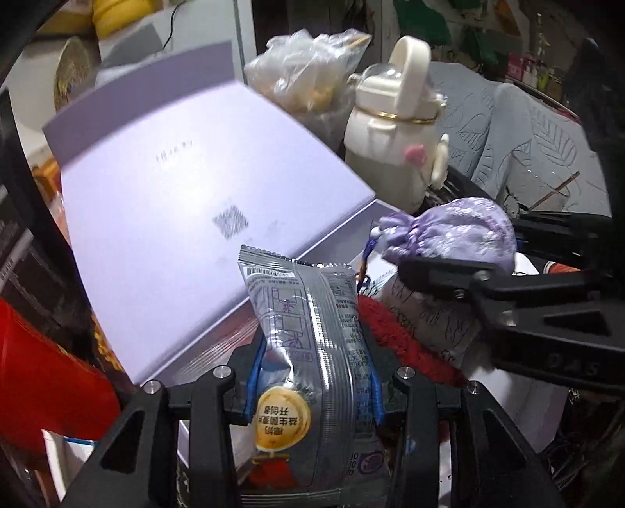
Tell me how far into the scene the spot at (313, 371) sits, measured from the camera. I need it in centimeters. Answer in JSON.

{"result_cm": 7.6}

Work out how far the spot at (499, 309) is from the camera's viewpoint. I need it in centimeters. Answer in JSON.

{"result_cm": 6.3}

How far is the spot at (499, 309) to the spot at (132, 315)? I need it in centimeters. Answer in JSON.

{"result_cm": 17.8}

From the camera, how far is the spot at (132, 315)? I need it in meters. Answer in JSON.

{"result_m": 0.111}

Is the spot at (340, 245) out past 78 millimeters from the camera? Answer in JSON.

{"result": true}

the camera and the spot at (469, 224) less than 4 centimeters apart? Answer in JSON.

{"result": false}

